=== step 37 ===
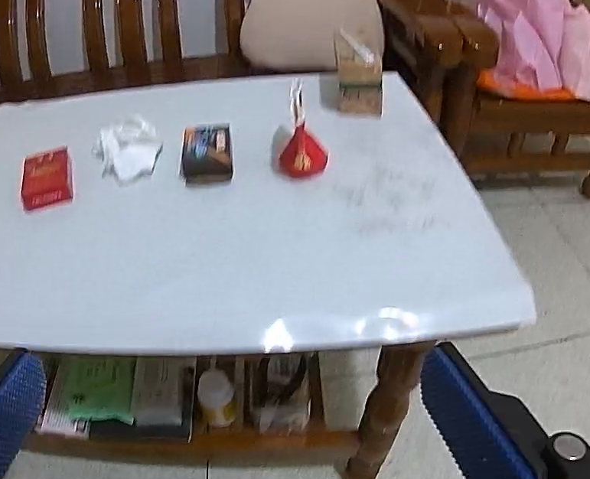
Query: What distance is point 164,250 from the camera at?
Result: 40.5 cm
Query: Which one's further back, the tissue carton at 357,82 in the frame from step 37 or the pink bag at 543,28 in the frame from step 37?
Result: the pink bag
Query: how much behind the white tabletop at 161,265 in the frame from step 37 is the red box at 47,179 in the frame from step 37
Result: 6.5 cm
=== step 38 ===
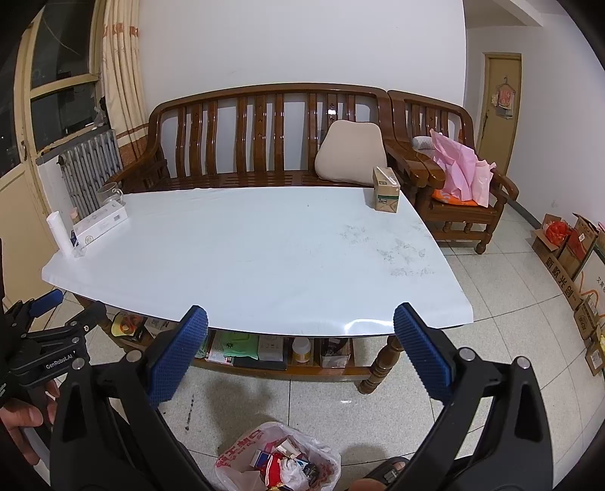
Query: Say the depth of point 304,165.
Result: 153.7 cm
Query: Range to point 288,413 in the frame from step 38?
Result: 60.2 cm
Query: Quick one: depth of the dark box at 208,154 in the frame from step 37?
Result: 47.5 cm
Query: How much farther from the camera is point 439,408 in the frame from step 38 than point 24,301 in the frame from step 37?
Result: 20.0 cm
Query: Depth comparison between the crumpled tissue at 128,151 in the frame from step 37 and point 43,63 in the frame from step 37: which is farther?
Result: point 43,63 in the frame from step 37
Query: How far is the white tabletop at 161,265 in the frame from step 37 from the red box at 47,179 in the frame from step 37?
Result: 18.6 cm
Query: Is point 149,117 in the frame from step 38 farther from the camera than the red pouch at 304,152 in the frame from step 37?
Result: yes
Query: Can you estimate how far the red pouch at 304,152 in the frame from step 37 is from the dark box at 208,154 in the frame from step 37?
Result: 10.0 cm
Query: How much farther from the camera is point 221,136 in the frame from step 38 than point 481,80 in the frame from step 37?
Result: 37.8 cm
